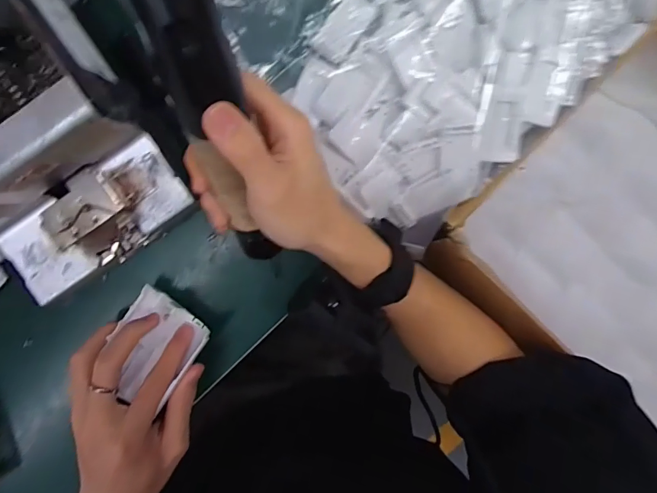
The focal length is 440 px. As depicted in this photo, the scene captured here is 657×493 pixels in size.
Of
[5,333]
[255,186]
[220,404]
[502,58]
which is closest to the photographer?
[255,186]

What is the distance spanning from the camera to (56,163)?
219 millimetres

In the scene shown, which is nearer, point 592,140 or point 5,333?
point 5,333

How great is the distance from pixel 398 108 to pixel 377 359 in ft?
1.179

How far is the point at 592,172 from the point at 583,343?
20.9cm

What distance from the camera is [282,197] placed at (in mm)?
238

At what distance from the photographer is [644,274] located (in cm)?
57.6

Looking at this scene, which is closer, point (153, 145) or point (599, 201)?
point (153, 145)

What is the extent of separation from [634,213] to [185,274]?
534 millimetres

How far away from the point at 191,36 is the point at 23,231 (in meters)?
0.171

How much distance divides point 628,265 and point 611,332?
0.276ft

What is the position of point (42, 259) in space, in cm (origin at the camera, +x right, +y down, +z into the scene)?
(-18.3, 0.8, 26.6)

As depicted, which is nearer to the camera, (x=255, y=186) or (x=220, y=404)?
(x=255, y=186)

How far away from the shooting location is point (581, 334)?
1.879 ft

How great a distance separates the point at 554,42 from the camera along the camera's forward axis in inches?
11.84

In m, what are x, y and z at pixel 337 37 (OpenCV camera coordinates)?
(0.006, -0.164, 0.326)

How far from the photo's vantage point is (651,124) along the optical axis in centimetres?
53.9

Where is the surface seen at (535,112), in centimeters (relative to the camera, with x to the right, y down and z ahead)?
(14.6, -9.7, 31.5)

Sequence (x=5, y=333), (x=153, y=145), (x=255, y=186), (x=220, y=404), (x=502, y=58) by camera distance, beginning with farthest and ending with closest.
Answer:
1. (x=220, y=404)
2. (x=5, y=333)
3. (x=502, y=58)
4. (x=153, y=145)
5. (x=255, y=186)

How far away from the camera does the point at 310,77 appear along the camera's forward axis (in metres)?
0.326

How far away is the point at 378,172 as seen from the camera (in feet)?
1.041

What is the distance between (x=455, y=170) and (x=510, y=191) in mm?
262

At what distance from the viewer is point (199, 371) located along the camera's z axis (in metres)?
0.328
